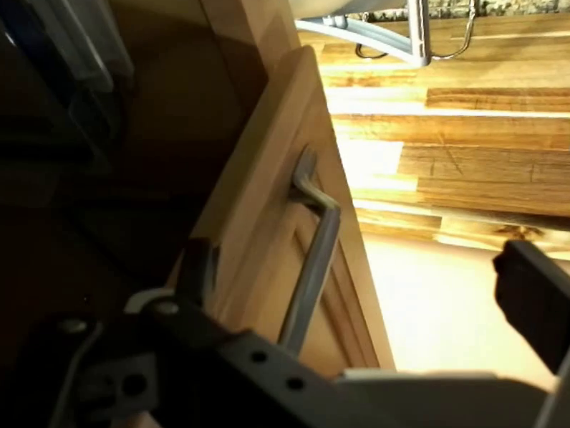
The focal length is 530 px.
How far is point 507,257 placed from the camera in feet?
0.523

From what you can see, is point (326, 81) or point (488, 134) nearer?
point (488, 134)

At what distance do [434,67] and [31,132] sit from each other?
536mm

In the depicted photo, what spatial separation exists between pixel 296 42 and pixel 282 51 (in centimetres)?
1.7

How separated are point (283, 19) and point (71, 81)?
0.100 metres

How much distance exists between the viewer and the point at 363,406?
0.255 ft

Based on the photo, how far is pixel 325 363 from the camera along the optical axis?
315 mm

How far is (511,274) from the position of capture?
156 mm

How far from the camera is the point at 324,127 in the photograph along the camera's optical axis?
24.5 cm

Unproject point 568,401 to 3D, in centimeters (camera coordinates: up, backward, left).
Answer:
(-2.8, -8.1, -4.2)

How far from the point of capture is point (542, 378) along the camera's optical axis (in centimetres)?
55.5

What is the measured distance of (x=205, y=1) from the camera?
21.3 cm

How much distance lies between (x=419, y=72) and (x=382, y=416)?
658mm

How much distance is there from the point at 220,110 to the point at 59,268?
24.3cm

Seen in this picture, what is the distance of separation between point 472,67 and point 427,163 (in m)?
0.163

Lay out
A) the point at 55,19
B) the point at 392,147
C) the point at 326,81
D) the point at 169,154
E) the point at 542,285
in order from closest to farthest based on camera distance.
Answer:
the point at 542,285 → the point at 55,19 → the point at 169,154 → the point at 392,147 → the point at 326,81

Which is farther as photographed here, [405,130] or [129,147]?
[405,130]

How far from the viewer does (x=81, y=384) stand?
0.095 metres

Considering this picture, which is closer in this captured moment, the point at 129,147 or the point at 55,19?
the point at 55,19

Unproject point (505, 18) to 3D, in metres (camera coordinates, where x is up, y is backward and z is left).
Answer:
(0.256, -0.703, -0.288)

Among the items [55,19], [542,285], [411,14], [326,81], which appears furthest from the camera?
[326,81]

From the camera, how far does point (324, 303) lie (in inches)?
11.59

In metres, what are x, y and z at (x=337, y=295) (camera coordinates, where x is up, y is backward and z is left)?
(-0.046, -0.300, -0.030)
